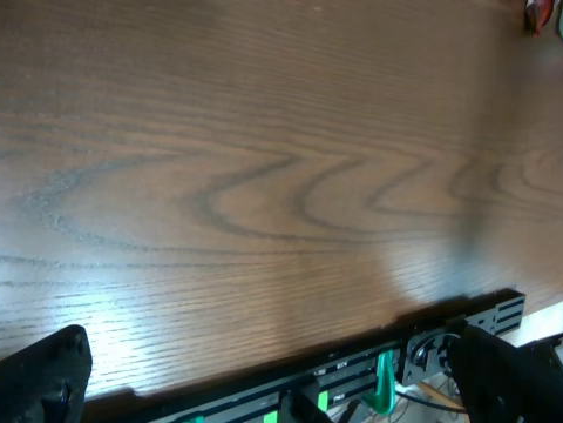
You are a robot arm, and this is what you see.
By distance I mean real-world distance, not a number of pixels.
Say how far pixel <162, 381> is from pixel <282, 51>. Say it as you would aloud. Two hundred ninety-four millimetres.
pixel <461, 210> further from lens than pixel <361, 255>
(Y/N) Y.
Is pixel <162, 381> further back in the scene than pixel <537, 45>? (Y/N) N.
